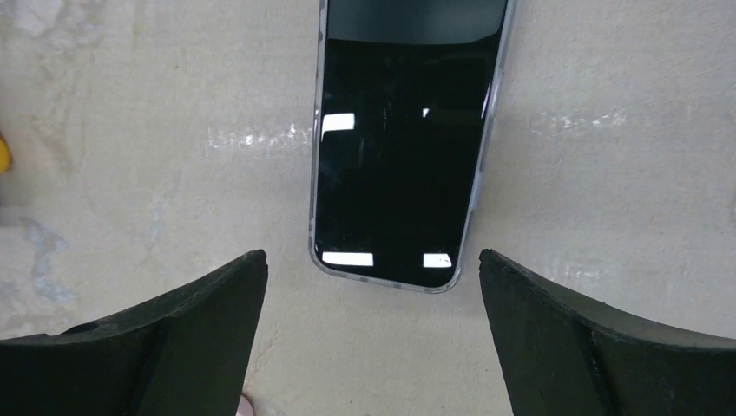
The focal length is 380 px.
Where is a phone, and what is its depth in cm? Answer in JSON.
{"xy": [412, 52], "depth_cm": 15.3}
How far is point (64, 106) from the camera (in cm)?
19.8
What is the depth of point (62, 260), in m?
0.231
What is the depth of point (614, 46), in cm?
14.7
